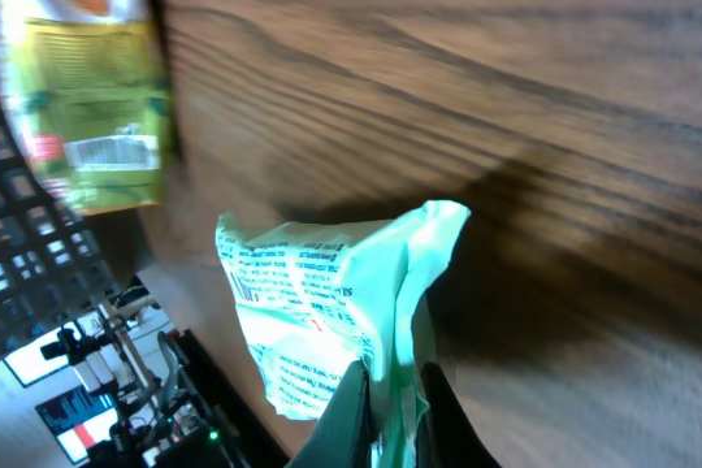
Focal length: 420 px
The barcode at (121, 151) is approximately 1.7 cm in width.
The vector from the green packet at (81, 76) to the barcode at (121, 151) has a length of 4.6 cm.
